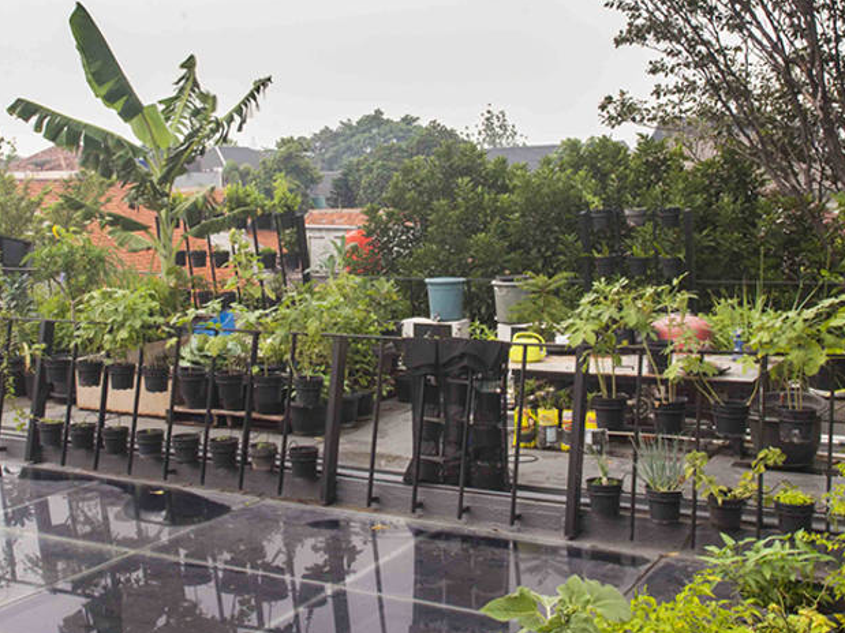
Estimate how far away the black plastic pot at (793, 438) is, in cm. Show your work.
Edge pixels: (790, 407), (790, 470)
Real size ~ 32.0 cm
Apparent size = 470 - 407 = 63 px
Focal length ~ 1020 px
Depth = focal length * real size / apparent size = 1020 * 32.0 / 63 = 518.1 cm
